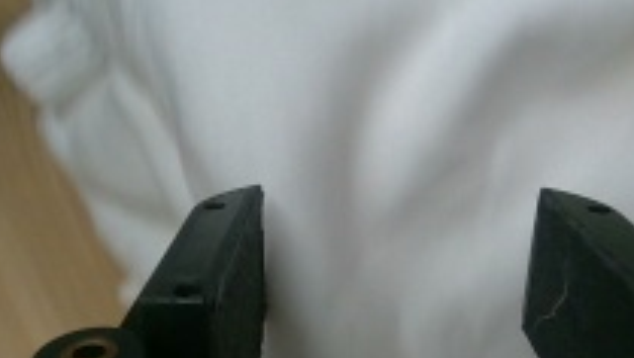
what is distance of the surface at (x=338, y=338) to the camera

117 mm

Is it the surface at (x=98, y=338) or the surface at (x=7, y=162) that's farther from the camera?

the surface at (x=7, y=162)

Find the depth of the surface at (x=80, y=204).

261 mm

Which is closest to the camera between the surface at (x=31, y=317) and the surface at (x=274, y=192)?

the surface at (x=274, y=192)

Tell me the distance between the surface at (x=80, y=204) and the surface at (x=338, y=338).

174 mm

